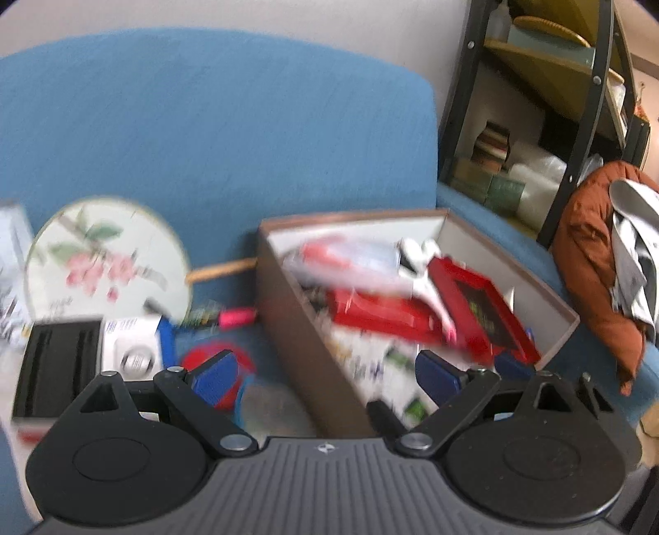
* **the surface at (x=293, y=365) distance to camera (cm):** 26
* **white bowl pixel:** no white bowl in this image
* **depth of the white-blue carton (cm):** 24
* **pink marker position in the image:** (x=237, y=317)
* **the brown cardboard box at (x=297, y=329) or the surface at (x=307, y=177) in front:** brown cardboard box at (x=297, y=329)
